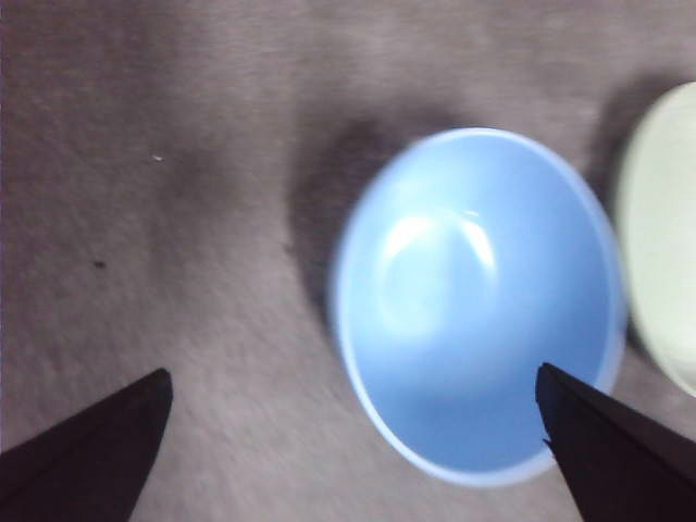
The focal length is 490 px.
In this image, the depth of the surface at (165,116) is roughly 20 cm.
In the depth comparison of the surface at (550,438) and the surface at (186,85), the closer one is the surface at (550,438).
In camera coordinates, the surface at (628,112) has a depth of 31 cm.
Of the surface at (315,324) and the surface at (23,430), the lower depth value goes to the surface at (23,430).
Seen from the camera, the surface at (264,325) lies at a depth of 21 cm.
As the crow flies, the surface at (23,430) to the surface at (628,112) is 35 cm.
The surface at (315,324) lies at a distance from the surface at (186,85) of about 12 cm.
